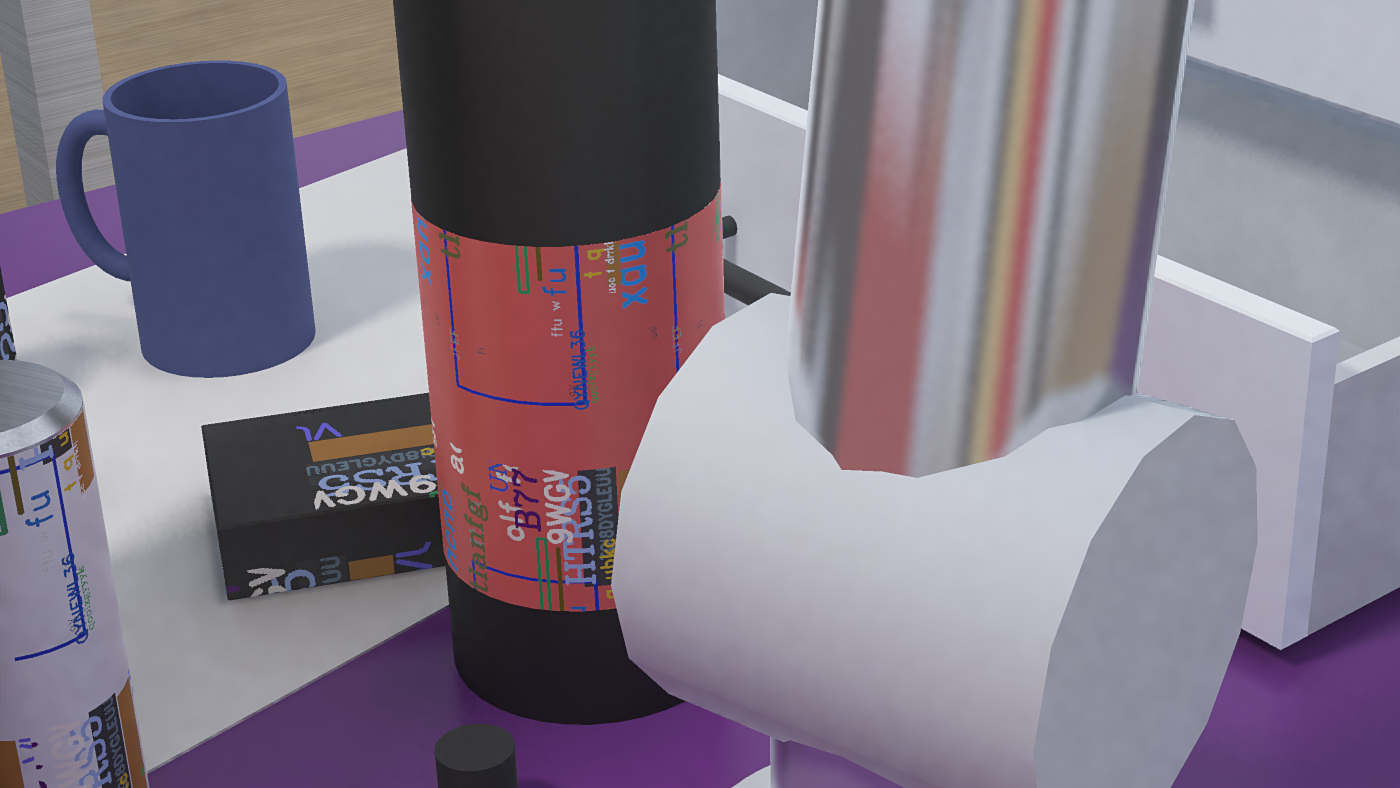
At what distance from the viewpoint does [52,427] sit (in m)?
0.58

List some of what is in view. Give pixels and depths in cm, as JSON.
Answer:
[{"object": "mug", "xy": [201, 215], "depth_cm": 86.9}]

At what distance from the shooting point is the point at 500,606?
0.68 meters

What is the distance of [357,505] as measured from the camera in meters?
0.75

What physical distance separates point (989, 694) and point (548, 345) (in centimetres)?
20.9

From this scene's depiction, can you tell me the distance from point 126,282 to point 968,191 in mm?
606

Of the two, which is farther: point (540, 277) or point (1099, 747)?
point (540, 277)

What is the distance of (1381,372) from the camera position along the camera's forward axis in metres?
0.68

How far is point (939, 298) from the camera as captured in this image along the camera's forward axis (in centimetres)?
46.4

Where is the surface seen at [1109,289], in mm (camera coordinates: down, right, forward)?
(-21, 84, 471)

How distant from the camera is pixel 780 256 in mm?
849

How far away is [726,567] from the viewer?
497mm

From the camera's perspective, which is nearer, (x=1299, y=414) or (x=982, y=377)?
(x=982, y=377)

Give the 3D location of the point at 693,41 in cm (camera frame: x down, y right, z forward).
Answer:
(-9.4, -0.2, 61.3)

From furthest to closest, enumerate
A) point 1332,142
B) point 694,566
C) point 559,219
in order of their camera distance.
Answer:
1. point 1332,142
2. point 559,219
3. point 694,566

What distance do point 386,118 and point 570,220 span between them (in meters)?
0.57

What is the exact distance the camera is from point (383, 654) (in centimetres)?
72.4

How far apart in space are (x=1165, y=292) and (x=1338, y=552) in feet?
0.32
